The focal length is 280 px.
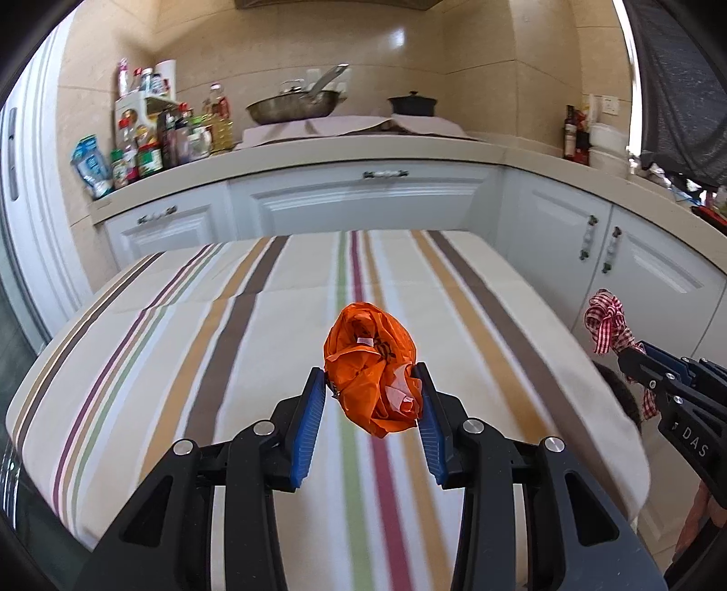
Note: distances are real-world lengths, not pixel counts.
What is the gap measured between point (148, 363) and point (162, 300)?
143 mm

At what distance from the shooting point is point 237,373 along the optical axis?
0.223 meters

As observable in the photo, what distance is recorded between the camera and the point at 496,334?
0.845 feet

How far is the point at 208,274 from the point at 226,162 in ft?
1.035

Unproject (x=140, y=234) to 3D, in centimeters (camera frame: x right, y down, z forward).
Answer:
(-58.9, -18.5, 52.7)

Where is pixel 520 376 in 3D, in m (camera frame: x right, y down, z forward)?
(0.133, 0.061, 0.211)

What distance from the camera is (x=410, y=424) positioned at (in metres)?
0.101

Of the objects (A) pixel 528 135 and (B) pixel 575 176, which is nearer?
(B) pixel 575 176

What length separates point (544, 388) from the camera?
196 mm

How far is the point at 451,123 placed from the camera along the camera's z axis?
790 millimetres

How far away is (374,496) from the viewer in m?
0.139

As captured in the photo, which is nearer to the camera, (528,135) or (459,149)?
(459,149)

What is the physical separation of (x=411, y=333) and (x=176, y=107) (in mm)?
1078

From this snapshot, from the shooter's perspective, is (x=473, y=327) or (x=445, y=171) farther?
(x=445, y=171)

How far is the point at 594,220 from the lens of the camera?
1.556ft

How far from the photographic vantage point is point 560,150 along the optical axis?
0.793m

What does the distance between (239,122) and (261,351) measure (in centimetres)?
111.5

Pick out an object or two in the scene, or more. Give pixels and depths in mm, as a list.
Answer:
- striped worktop (182, 364): 229 mm
